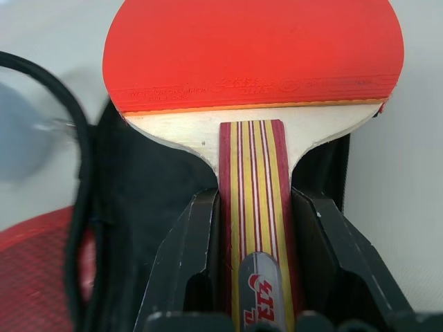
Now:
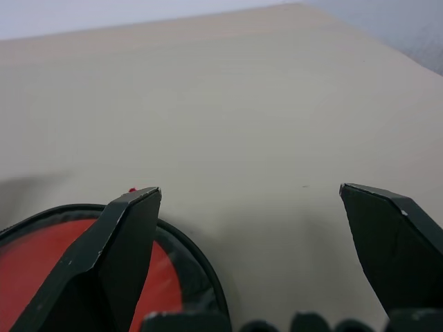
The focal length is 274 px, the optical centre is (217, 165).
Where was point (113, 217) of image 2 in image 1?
on the gripper
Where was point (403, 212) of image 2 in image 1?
on the gripper
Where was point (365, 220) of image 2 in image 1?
on the gripper
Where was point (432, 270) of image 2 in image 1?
on the gripper
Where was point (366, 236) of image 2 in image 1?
on the gripper
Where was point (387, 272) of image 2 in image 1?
on the gripper
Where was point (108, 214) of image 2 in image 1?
on the gripper
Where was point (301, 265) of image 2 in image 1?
out of view
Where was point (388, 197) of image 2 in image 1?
on the gripper
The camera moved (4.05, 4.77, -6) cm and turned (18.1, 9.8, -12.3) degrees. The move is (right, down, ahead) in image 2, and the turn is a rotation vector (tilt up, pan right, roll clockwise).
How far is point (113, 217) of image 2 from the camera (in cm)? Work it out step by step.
Same point in image 1: it moves with the camera, so can't triangulate
Depth ≈ 7.0 cm
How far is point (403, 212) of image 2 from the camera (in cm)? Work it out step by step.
Same point in image 1: it moves with the camera, so can't triangulate
Depth ≈ 7.0 cm
